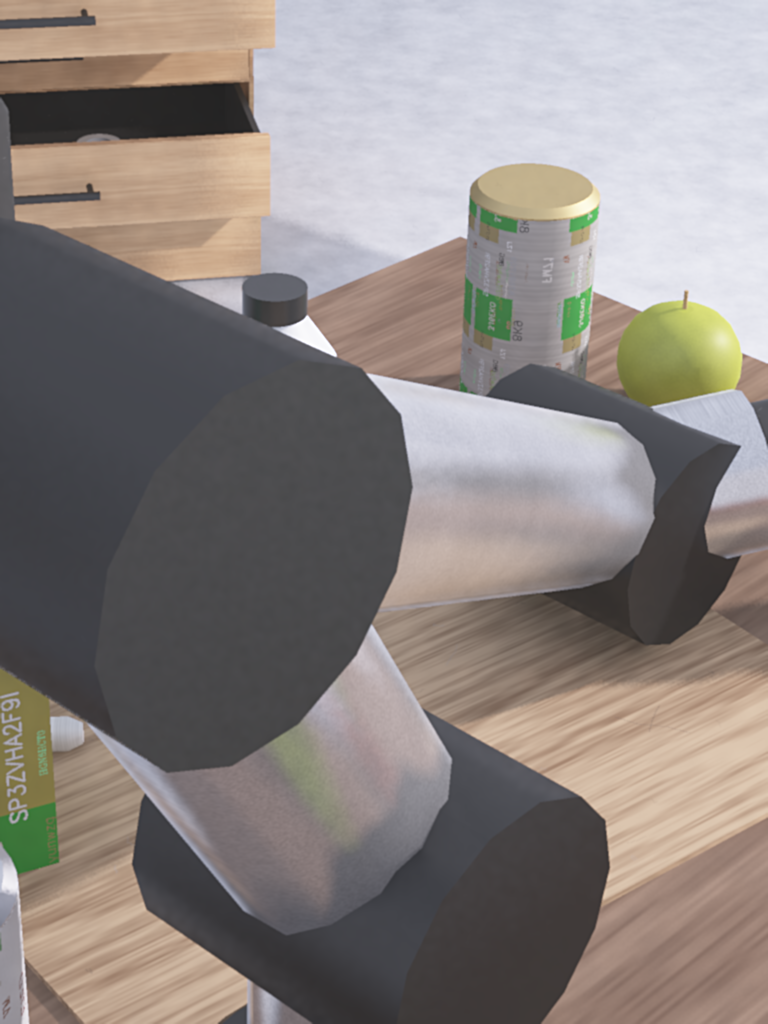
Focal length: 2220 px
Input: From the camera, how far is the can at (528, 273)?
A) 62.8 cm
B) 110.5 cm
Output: B)
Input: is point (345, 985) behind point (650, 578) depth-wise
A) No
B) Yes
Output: A)
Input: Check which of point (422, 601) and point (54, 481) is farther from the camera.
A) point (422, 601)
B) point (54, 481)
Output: A)
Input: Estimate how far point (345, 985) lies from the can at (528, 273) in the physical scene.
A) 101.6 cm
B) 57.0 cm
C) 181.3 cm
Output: B)
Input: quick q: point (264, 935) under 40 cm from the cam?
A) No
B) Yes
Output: A)
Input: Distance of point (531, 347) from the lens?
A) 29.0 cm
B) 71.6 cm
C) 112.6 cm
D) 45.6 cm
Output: C)
